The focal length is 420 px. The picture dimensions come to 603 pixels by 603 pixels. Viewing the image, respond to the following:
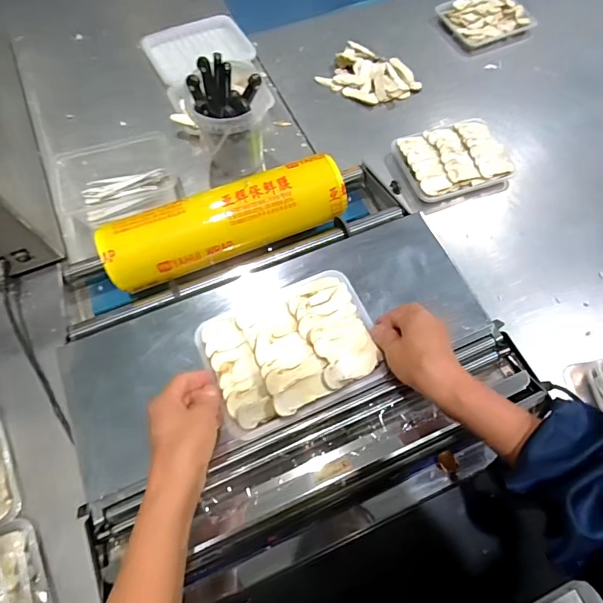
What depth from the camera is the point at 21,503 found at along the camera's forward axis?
1.635 feet

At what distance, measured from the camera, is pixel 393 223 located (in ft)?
1.78

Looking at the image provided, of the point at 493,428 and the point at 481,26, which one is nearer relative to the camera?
the point at 493,428

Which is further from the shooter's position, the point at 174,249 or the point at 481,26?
the point at 481,26

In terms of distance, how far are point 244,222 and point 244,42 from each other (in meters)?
0.49

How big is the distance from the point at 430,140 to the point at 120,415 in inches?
24.23

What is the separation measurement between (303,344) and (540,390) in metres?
0.26

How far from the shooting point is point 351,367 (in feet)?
1.42

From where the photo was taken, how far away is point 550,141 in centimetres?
70.4

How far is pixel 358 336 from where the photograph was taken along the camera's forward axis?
1.478 feet

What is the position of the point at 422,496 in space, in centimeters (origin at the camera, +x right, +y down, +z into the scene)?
(13.7, 22.0, 46.5)

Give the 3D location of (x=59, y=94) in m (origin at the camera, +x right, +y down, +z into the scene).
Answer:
(-0.456, -0.391, 0.802)

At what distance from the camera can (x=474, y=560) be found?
410 mm

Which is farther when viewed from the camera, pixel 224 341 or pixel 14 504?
pixel 14 504

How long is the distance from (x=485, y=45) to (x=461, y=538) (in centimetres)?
87.9

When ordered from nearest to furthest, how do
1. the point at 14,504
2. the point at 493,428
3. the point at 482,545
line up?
the point at 493,428 < the point at 482,545 < the point at 14,504

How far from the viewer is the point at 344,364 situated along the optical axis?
432 mm

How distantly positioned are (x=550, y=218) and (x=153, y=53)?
77.1 centimetres

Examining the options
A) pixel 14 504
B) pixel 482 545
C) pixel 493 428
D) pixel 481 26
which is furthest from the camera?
pixel 481 26

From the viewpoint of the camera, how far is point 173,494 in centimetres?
32.7

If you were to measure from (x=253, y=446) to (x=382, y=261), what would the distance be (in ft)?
0.86

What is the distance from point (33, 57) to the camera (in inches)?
32.04

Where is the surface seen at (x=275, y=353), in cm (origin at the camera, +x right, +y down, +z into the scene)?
(-2.7, 5.4, 43.4)
